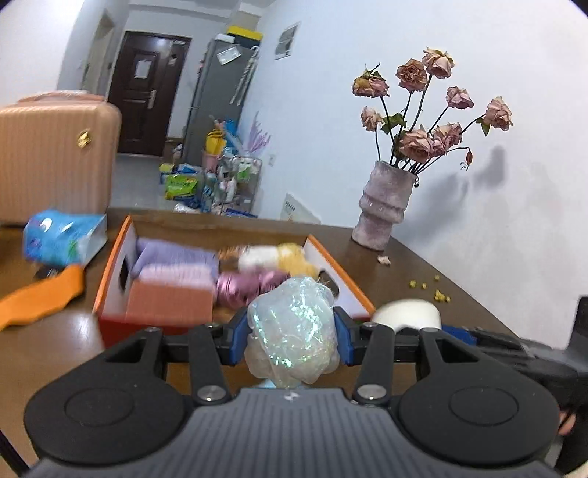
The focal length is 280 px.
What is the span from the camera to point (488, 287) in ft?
2.05

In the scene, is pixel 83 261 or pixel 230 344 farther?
pixel 83 261

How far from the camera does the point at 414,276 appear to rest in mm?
673

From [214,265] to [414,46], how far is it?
44.05 inches

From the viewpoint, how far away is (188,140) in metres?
2.74

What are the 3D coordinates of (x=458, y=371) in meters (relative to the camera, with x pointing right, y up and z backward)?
(0.046, -0.035, -0.061)

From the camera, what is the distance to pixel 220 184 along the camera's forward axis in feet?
7.41

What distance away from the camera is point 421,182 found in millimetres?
852

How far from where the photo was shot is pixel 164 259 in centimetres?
37.0

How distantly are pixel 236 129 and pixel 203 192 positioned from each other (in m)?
0.84

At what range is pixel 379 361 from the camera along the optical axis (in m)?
0.07

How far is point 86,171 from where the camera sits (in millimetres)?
370

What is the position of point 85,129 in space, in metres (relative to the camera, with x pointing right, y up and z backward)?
(-0.352, 0.196, -0.335)

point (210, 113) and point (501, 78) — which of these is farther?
point (210, 113)

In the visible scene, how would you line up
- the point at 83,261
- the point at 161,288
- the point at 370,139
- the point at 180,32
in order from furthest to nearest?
the point at 180,32 → the point at 370,139 → the point at 83,261 → the point at 161,288

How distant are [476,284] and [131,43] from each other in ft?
16.68

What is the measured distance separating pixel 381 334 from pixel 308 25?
2268 mm
